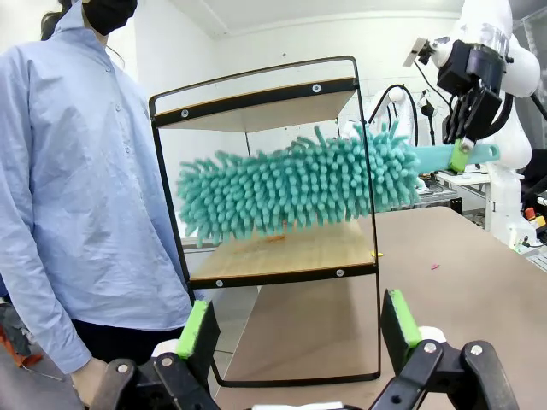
Prompt: the depth at pixel [342, 149]? A rough figure will do.
Response: roughly 327 mm

Prompt: Point to a shelf, then give the depth in mm.
Response: [282, 253], 376 mm

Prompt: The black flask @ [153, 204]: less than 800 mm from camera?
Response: no black flask in view

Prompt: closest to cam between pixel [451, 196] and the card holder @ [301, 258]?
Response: not in view

